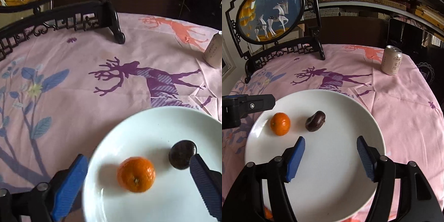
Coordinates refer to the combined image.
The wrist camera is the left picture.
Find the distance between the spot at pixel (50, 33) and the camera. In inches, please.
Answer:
14.9 in.
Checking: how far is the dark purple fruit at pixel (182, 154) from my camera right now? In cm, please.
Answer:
18.6 cm.
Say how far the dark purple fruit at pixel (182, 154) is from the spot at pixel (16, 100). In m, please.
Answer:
0.301 m.
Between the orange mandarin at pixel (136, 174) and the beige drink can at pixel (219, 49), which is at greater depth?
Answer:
The beige drink can.
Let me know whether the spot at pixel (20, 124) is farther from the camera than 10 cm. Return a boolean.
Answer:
True
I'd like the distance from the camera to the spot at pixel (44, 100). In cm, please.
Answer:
25.9 cm.
